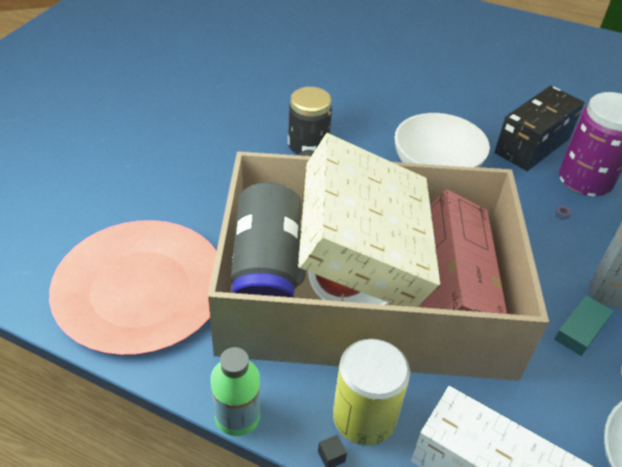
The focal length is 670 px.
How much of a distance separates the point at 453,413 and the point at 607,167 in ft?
1.702

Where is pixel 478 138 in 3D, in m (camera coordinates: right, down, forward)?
(0.274, -0.155, 1.108)

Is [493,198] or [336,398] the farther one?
[493,198]

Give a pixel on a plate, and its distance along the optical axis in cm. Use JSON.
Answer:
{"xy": [134, 287], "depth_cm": 90.3}

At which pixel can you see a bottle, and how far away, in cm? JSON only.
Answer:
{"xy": [235, 393], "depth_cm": 70.4}

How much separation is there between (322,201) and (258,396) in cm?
22.9

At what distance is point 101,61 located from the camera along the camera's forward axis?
4.259 ft

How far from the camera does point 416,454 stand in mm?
740

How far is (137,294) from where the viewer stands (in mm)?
895

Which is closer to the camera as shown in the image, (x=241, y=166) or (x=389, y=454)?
(x=389, y=454)

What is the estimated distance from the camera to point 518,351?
31.24 inches

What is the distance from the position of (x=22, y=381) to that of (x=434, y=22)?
3.999 feet

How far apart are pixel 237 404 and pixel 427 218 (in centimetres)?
32.6

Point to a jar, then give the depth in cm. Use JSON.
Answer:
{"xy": [602, 143], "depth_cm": 100.9}

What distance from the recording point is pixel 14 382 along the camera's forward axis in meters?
1.496

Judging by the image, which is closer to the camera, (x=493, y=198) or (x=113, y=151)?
(x=493, y=198)

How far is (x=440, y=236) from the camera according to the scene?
2.919ft

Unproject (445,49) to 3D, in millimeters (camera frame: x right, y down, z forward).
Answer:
(275, -377, 1383)

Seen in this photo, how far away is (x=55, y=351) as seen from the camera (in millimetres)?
830

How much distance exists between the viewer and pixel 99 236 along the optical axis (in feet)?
3.113

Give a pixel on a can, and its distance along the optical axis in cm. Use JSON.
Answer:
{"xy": [370, 391], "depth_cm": 68.9}
